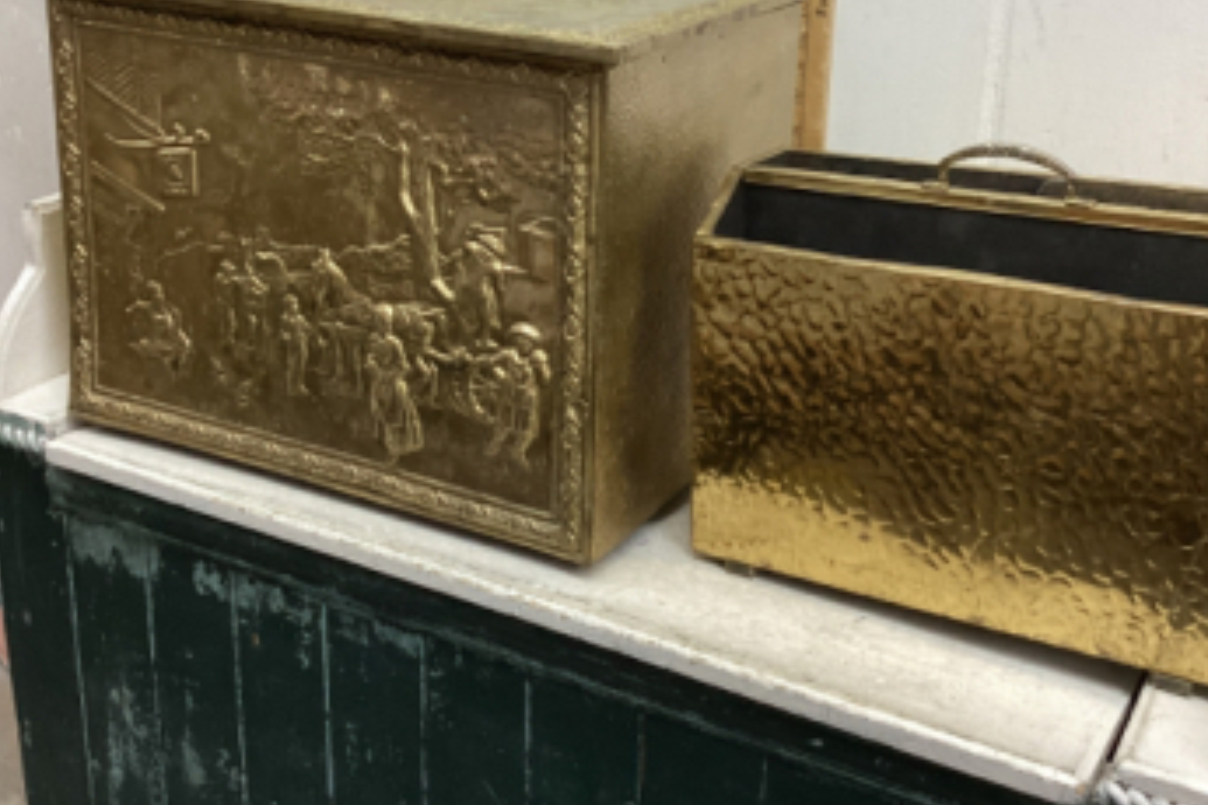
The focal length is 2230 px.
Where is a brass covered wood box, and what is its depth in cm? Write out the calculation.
Location: (404, 208)
Edge pixels: (61, 166), (684, 243)
Size in the image = √((684 - 61)² + (243 - 166)²) = 628 px
True size ≈ 39.0 cm
Depth = focal length × true size / size in the image = 2230 × 39.0 / 628 = 138.5 cm
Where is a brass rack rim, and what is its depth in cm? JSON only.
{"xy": [1013, 281], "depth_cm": 121.4}
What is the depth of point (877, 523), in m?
1.293
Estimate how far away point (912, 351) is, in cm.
125.4
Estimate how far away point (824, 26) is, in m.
1.595
